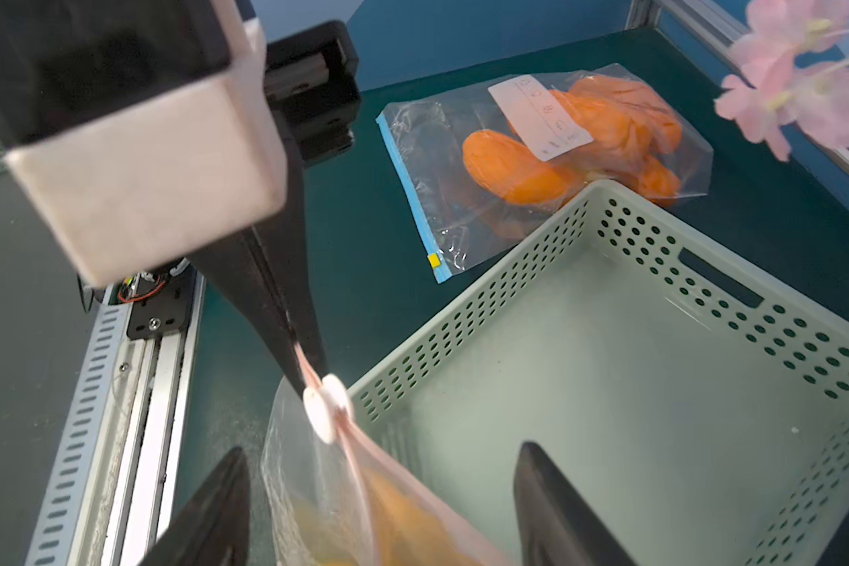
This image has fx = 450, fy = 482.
How wide does the hand have to open to take the white label (cm)? Leave out the unit.
6.1

